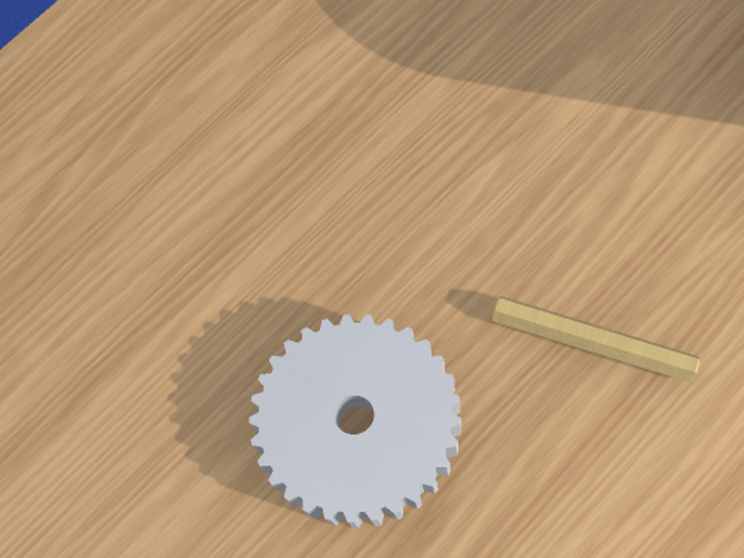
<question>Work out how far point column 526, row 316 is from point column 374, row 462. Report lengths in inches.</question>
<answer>2.2</answer>
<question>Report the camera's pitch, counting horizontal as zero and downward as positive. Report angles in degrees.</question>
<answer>68</answer>
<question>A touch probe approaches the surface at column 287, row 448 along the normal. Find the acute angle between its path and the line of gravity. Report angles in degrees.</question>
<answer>0</answer>
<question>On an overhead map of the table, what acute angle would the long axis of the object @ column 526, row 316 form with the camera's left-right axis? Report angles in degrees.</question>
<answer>20</answer>
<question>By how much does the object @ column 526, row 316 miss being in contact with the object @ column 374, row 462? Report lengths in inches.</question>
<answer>0.7</answer>
